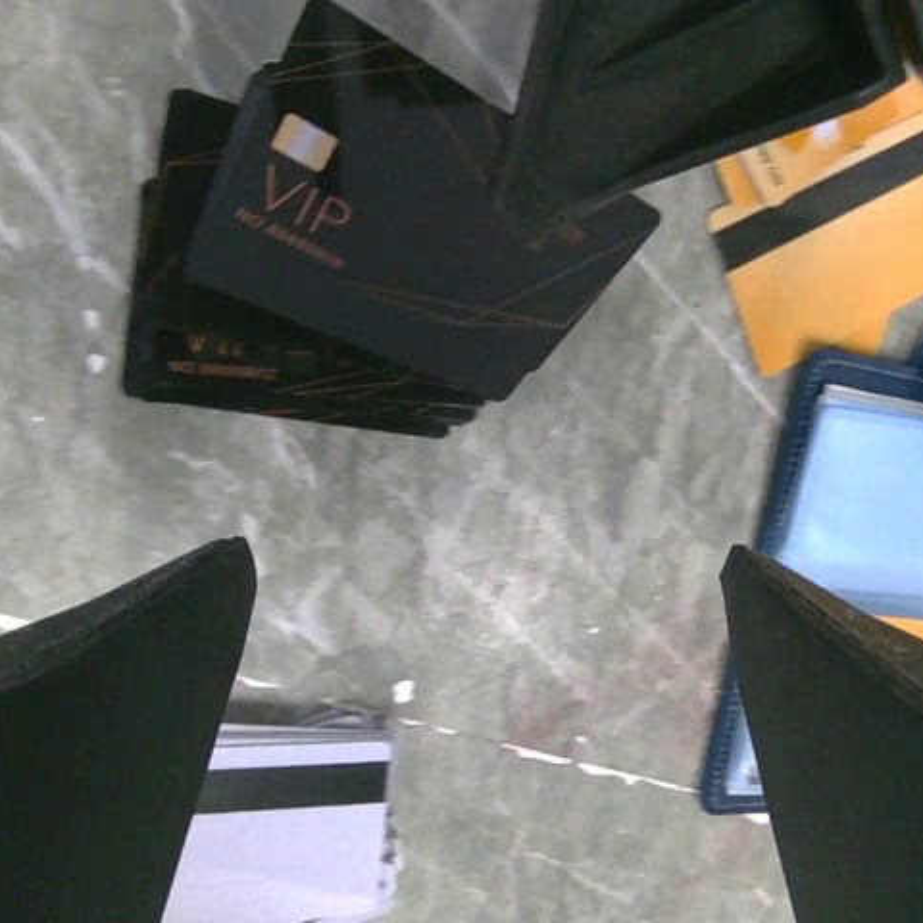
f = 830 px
If you trim the photo inward from its right edge, which gets cut off first, the orange-gold card seen at <835, 254> or the black VIP card seen at <354, 235>?
Answer:
The orange-gold card
To make the orange-gold card seen at <835, 254> bump the black VIP card seen at <354, 235> by a sideways shove, should the shove go leftward or rightward, as the camera sees it?
Answer:
Leftward
